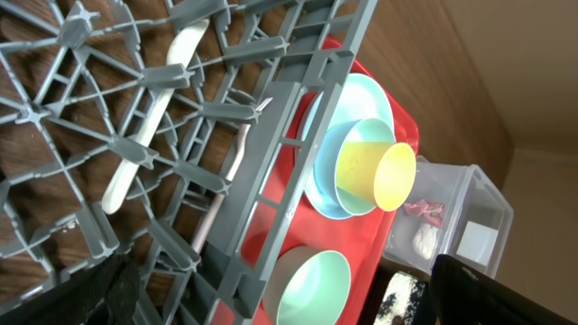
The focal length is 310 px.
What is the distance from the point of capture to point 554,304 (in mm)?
743

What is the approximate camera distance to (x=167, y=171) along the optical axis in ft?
0.818

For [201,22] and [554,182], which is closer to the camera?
[201,22]

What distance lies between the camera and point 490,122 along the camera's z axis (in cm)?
75.2

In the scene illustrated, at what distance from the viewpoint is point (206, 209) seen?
27.1 centimetres

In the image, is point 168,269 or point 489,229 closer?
point 168,269

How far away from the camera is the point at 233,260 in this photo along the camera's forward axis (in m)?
0.248

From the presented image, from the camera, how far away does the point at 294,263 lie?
35.8 cm

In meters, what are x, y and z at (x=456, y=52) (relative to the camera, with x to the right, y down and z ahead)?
(0.313, -0.206, 0.571)

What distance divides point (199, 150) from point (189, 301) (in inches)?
5.38

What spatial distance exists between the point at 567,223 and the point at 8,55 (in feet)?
3.556

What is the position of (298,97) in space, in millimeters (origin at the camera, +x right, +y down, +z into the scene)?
(8, -56, 266)

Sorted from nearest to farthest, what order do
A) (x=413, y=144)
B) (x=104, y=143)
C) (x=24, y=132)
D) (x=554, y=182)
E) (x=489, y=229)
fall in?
1. (x=24, y=132)
2. (x=104, y=143)
3. (x=413, y=144)
4. (x=489, y=229)
5. (x=554, y=182)

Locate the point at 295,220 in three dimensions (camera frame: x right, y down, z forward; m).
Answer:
(0.007, 0.070, 0.373)

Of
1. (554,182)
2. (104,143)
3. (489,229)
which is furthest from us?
(554,182)

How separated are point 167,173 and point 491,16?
0.563m

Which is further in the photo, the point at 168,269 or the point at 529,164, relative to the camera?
the point at 529,164

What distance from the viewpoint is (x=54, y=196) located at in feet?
0.700

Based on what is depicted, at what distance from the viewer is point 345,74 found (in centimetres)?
24.3

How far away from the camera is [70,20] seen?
0.141 metres

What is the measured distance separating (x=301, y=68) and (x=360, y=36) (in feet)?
0.194

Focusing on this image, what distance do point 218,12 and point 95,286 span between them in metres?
0.232

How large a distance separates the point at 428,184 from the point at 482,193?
0.139m
